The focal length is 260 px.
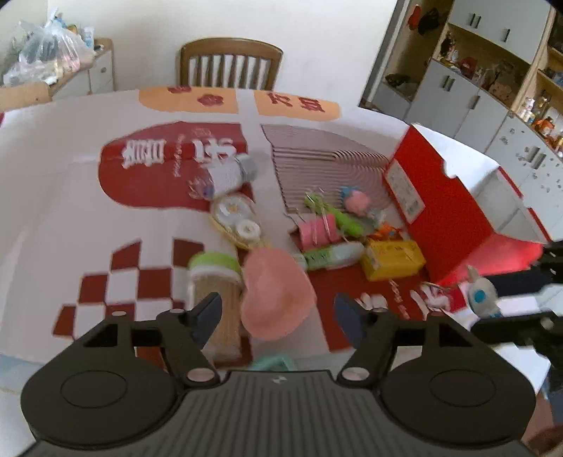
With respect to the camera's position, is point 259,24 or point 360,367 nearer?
point 360,367

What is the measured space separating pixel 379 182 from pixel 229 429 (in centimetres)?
41.8

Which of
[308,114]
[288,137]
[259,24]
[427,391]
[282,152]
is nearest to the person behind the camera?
[427,391]

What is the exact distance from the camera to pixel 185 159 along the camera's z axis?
33.4 centimetres

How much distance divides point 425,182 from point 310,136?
0.739 ft

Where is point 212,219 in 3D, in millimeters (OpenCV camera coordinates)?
(-71, -15, 276)

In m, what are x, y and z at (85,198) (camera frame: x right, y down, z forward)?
(-0.236, -0.043, 0.257)

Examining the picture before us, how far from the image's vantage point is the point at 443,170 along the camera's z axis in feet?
0.904

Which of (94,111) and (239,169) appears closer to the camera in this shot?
(239,169)

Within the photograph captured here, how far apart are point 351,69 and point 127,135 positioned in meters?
1.237

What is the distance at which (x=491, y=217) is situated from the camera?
42.0cm

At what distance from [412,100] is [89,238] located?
2.905m

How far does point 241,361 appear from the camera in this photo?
7.70 inches

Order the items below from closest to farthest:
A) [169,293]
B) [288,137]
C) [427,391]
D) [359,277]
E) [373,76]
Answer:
1. [427,391]
2. [169,293]
3. [359,277]
4. [288,137]
5. [373,76]

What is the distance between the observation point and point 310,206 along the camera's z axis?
1.061 ft

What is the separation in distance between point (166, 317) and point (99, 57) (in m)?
1.079

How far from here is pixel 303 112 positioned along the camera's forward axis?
0.519m

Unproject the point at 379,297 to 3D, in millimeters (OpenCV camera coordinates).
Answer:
(108, 68, 263)

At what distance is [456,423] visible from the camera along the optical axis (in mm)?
34

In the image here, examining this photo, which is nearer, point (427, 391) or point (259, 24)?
point (427, 391)

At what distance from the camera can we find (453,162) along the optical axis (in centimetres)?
39.2

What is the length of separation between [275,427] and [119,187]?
1.055 ft

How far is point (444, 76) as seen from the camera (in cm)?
175.0
